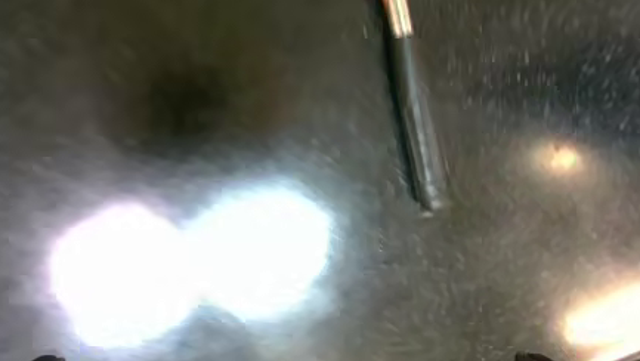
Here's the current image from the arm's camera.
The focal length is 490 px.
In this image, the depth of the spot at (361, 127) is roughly 227 mm.
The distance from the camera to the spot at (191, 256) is 216 mm.
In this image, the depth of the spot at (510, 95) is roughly 243 mm.
